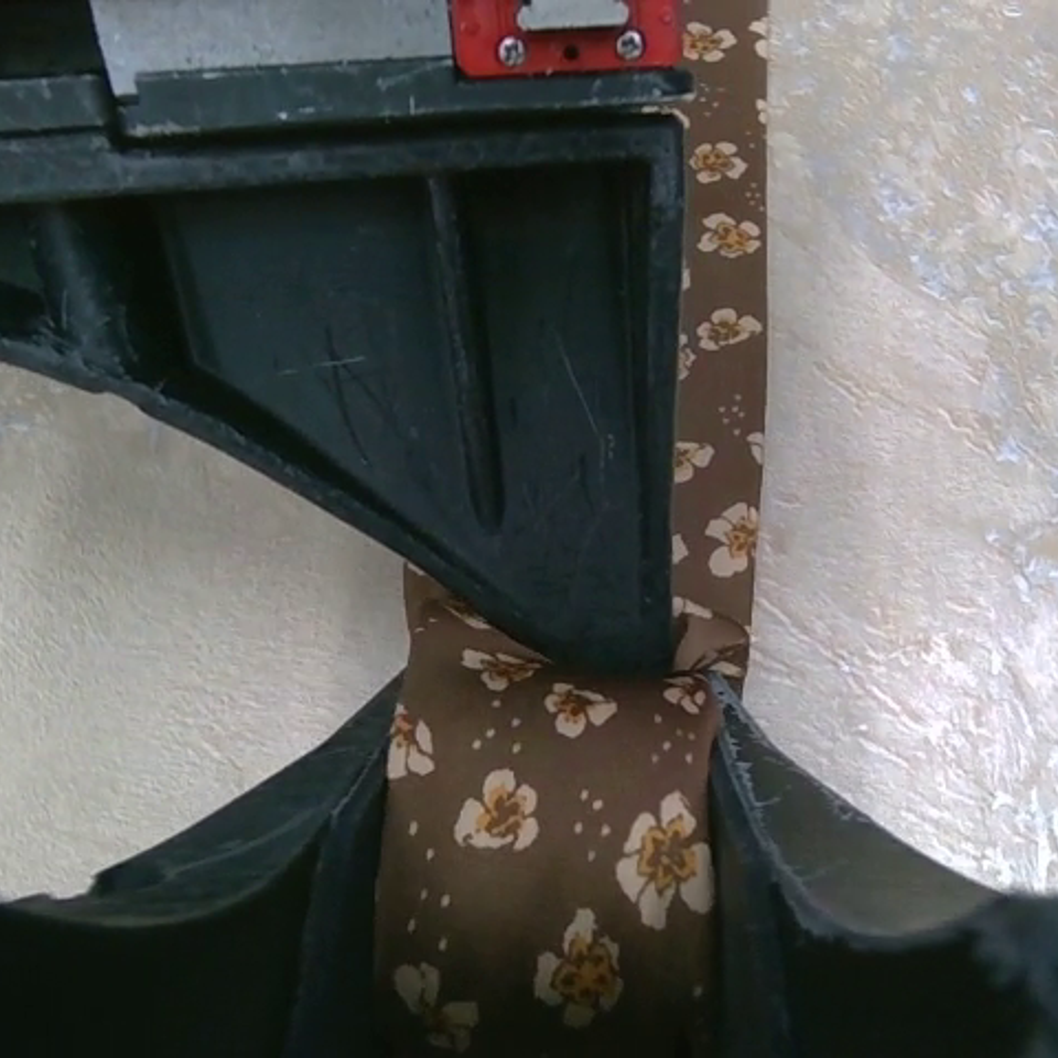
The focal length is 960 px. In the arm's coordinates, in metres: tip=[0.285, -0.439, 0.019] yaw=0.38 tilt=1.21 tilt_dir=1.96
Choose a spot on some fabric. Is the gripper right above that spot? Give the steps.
Fabric: at (545, 843)
Where the gripper would land: (569, 699)
Offset right in the picture ≈ 0.001 m
Offset up in the picture ≈ -0.025 m
Picture right, in the arm's axes = (cos(yaw), sin(yaw)) = (cos(0.38), sin(0.38)) = (0.929, 0.371)
Picture up, in the arm's axes = (-sin(yaw), cos(yaw)) = (-0.371, 0.929)
Move = offset right × picture right + offset up × picture up = 0.001 × (0.929, 0.371) + (-0.025) × (-0.371, 0.929) = (0.010, -0.023) m
New position = tip + move = (0.285, -0.439) + (0.010, -0.023) = (0.295, -0.462) m
Distance to move = √(0.010² + (-0.023)²) = 0.025 m
Lined up (within 0.02 m)? 0.025 ≥ 0.02, so no
